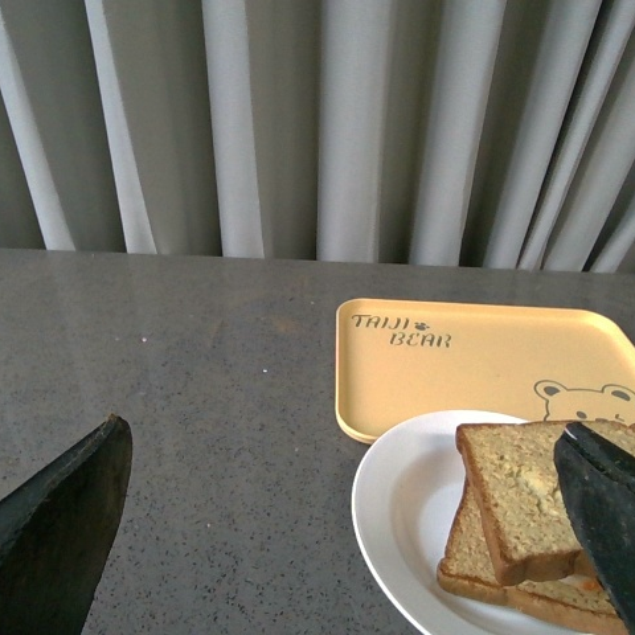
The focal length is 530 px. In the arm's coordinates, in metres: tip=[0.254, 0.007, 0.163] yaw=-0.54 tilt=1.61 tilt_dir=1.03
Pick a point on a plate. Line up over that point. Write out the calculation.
Plate: pixel (408, 482)
Going straight down, the gripper lands: below the picture
Gap right in the picture: about 0.082 m
Gap up in the picture: about 0.204 m
Picture right, in the arm's axes = (cos(yaw), sin(yaw)) = (cos(-0.54), sin(-0.54)) = (0.858, -0.514)
Picture up, in the arm's axes = (-sin(yaw), cos(yaw)) = (0.514, 0.858)
Move = gap right * picture right + gap up * picture up = 0.082 * (0.858, -0.514) + 0.204 * (0.514, 0.858) = (0.175, 0.133) m
Goal = tip + move = (0.254, 0.007) + (0.175, 0.133) = (0.429, 0.140) m
Length of the move = sqrt(0.175^2 + 0.133^2) = 0.220 m
Lined up already (within 0.02 m)? 0.220 >= 0.02, so no
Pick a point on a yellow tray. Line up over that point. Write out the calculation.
Yellow tray: pixel (412, 357)
Going straight down, the gripper lands: below the picture
Gap right in the picture: about 0.118 m
Gap up in the picture: about 0.374 m
Picture right, in the arm's axes = (cos(yaw), sin(yaw)) = (cos(-0.54), sin(-0.54)) = (0.858, -0.514)
Picture up, in the arm's axes = (-sin(yaw), cos(yaw)) = (0.514, 0.858)
Move = gap right * picture right + gap up * picture up = 0.118 * (0.858, -0.514) + 0.374 * (0.514, 0.858) = (0.293, 0.260) m
Goal = tip + move = (0.254, 0.007) + (0.293, 0.260) = (0.547, 0.267) m
Length of the move = sqrt(0.293^2 + 0.260^2) = 0.392 m
Lined up already (within 0.02 m)? 0.392 >= 0.02, so no
